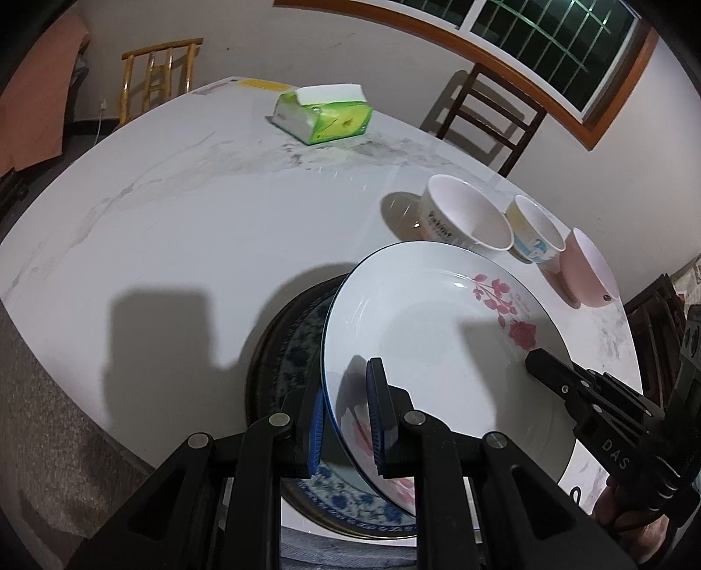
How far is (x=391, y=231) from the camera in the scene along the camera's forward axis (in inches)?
11.35

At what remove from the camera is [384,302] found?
0.16 m

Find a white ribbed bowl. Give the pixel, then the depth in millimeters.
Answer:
[465,217], 310 millimeters

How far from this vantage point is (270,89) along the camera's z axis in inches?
18.00

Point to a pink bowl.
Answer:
[587, 272]

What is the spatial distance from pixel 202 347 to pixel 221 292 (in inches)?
1.86

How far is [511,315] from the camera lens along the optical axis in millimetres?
172

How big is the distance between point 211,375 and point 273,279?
0.09 metres

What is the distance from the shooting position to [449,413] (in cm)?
13.8

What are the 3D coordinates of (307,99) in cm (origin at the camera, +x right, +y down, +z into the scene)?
(-5.8, -27.6, 29.8)

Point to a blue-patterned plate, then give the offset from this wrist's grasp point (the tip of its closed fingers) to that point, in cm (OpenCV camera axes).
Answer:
(298, 350), offset (-3.2, -0.1, 3.9)

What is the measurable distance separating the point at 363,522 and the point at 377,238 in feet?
0.82

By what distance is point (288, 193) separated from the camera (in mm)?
275

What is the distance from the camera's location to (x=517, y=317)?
170 mm

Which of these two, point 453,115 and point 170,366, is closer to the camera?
point 170,366

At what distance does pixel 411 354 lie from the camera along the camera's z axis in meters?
0.15

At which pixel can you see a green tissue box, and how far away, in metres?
(324, 114), 0.314 metres

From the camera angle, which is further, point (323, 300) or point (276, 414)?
point (323, 300)

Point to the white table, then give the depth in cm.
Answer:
(175, 228), 21.1 cm

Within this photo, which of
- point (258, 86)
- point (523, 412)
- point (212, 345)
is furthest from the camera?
point (258, 86)

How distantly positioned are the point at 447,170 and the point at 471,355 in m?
0.40

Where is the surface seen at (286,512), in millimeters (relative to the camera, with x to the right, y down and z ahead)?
(-40, 136, 128)
